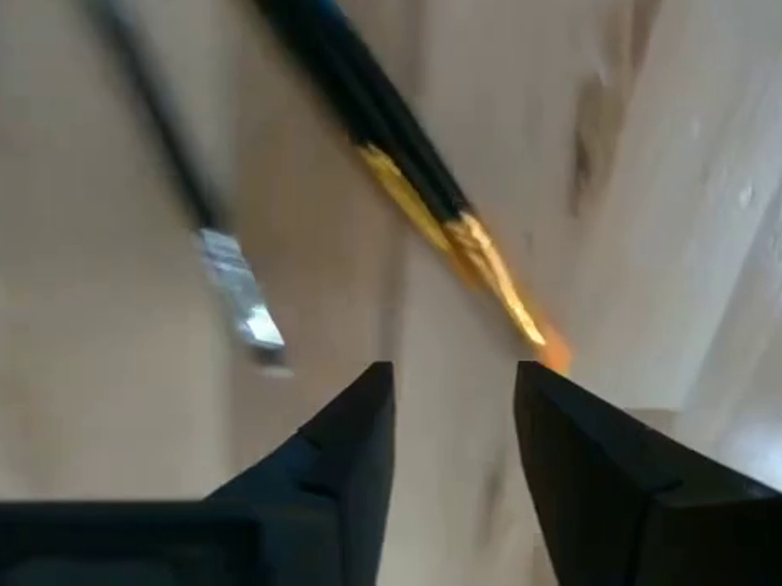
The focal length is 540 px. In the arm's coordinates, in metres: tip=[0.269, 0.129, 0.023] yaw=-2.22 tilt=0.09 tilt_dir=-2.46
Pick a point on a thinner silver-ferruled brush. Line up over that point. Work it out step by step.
Thinner silver-ferruled brush: at (111, 20)
Going straight down, the gripper lands at: (443, 316)
Offset right in the picture ≈ -0.066 m
Offset up in the picture ≈ 0.068 m
Picture right, in the arm's axes = (cos(yaw), sin(yaw)) = (cos(-2.22), sin(-2.22)) = (-0.605, -0.797)
Picture up, in the arm's axes = (-sin(yaw), cos(yaw)) = (0.797, -0.605)
Move = offset right · picture right + offset up · picture up = -0.066 · (-0.605, -0.797) + 0.068 · (0.797, -0.605) = (0.094, 0.011) m
New position = tip + move = (0.269, 0.129) + (0.094, 0.011) = (0.363, 0.140) m
Distance to move = √(0.094² + 0.011²) = 0.095 m
Lined up to begin with (within 0.02 m)? 0.095 ≥ 0.02, so no
